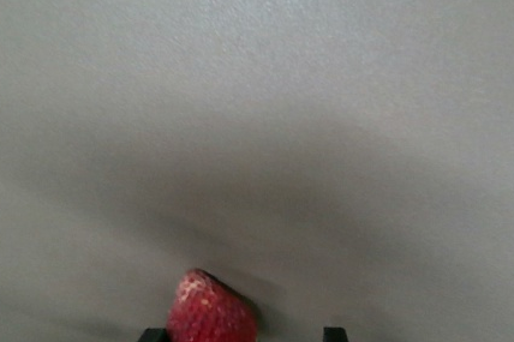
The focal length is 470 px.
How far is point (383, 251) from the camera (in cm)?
16.8
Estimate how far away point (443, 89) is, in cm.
15.6
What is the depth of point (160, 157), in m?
0.160
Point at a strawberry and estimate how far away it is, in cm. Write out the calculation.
Position in the image: (213, 323)
Endpoints: (167, 330), (256, 320)
Size in the image = sqrt((256 - 167)**2 + (330 - 320)**2) = 90 px
True size ~ 3.0 cm
Depth = focal length * true size / size in the image = 470 * 3.0 / 90 = 15.7 cm
